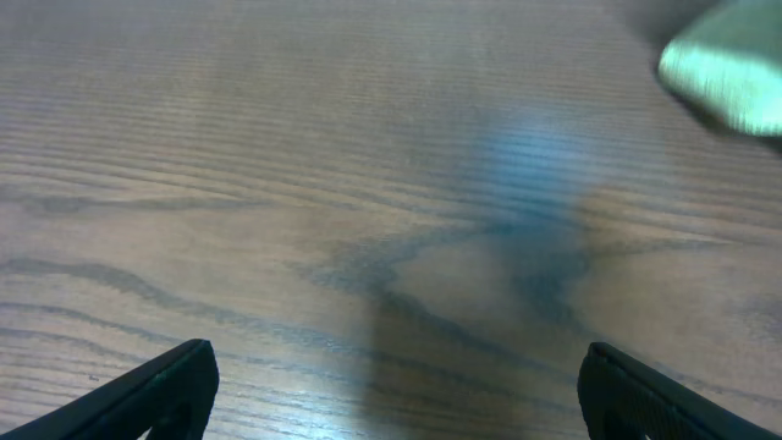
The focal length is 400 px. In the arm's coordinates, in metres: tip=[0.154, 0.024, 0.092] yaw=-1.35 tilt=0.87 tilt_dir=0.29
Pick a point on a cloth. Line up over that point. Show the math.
Cloth: pixel (730, 76)
Where the gripper would land: (407, 378)
Offset right in the image: about 0.178 m
Offset up in the image: about 0.155 m
Image right, in the arm's axes = (cos(yaw), sin(yaw)) = (cos(-1.35), sin(-1.35)) = (0.219, -0.976)
Image up, in the arm's axes = (-sin(yaw), cos(yaw)) = (0.976, 0.219)
Move = offset right * image right + offset up * image up = 0.178 * (0.219, -0.976) + 0.155 * (0.976, 0.219) = (0.190, -0.140) m
New position = tip + move = (0.154, 0.024) + (0.190, -0.140) = (0.344, -0.116) m
Length of the move = sqrt(0.190^2 + (-0.140)^2) = 0.236 m
Lined up before the move (within 0.02 m)? 0.236 >= 0.02, so no
